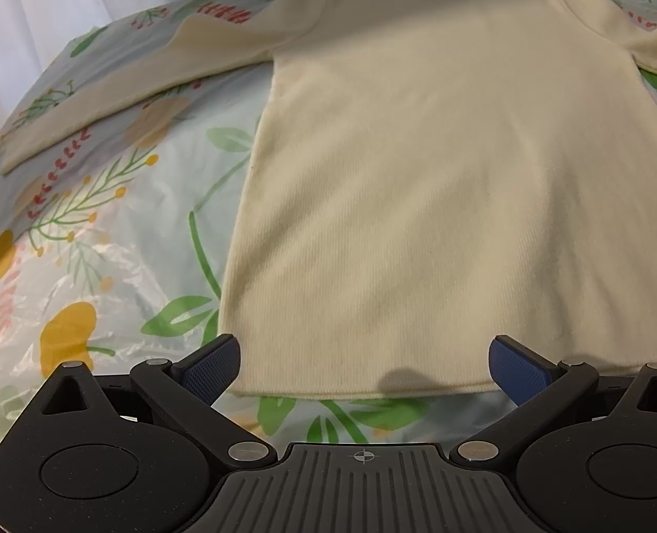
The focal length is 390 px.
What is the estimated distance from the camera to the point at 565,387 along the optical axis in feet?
0.253

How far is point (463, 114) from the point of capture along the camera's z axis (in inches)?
11.37

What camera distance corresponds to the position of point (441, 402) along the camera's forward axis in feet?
0.655

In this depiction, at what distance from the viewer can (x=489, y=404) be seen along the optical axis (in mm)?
193

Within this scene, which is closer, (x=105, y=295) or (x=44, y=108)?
(x=105, y=295)

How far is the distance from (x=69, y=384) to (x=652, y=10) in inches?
28.22

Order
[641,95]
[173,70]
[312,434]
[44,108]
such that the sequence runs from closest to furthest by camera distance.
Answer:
[312,434]
[641,95]
[173,70]
[44,108]

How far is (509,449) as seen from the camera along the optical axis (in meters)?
0.061

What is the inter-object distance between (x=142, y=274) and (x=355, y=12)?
352mm

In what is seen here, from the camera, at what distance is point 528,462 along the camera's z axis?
0.056 metres

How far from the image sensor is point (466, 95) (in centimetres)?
29.8

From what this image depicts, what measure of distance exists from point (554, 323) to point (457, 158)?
0.458 feet

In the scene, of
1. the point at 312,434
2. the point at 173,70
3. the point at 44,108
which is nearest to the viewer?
the point at 312,434

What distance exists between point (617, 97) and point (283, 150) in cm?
32.4

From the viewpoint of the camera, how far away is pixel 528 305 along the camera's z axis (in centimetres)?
20.8

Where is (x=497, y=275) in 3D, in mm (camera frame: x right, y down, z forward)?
(101, 6, 219)

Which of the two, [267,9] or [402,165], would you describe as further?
[267,9]

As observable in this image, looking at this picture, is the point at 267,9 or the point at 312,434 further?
the point at 267,9

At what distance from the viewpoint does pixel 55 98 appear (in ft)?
1.490

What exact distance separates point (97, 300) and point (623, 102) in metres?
0.507

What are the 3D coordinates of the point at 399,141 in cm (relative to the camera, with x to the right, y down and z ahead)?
(5.4, -9.6, 28.6)

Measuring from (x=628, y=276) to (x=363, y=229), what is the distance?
0.186 meters

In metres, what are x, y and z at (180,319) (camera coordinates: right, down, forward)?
(-0.104, 0.037, 0.259)
